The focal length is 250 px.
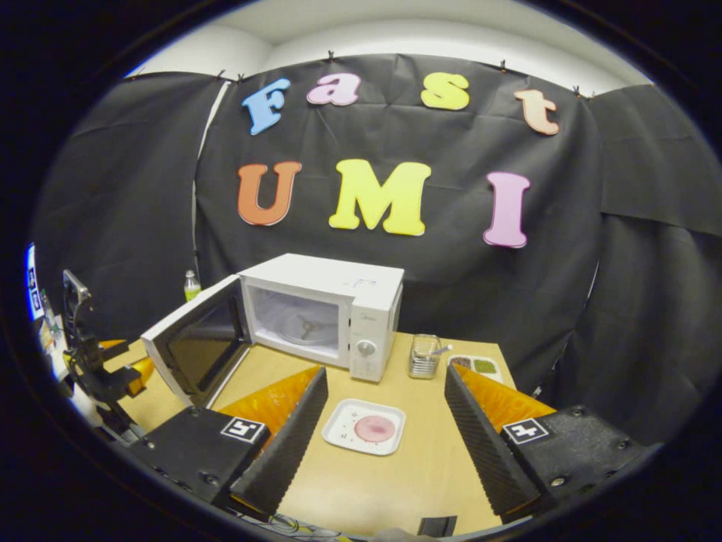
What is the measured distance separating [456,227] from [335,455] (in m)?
0.855

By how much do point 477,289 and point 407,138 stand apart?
0.718 metres

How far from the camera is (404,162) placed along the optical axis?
32.45 inches

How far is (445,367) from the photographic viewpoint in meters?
0.608

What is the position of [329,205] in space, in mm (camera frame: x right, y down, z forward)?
(-126, -291, 918)

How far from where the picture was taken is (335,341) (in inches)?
26.23

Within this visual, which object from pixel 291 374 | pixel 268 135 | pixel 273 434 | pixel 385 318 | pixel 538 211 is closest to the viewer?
pixel 273 434

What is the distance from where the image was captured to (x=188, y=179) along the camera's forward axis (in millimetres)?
837

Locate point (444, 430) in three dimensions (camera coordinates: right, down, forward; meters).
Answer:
(0.168, 0.382, 0.382)

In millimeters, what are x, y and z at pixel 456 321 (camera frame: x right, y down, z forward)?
(382, 227, 891)

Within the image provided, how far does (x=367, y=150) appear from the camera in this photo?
835mm

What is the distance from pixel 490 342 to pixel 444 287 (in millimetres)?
347

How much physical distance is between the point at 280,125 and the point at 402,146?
0.563 metres

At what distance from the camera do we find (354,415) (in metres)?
0.431

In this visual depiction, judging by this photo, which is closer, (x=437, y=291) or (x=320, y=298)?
(x=320, y=298)

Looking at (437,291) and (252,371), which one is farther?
(437,291)

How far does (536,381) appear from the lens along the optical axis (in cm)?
82.9

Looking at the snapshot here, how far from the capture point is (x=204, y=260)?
110.1 cm

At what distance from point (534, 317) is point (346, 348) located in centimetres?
77.1

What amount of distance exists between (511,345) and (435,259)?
1.797ft

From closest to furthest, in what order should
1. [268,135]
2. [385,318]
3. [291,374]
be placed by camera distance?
[385,318]
[291,374]
[268,135]

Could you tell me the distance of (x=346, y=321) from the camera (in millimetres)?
549

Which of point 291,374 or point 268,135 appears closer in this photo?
point 291,374
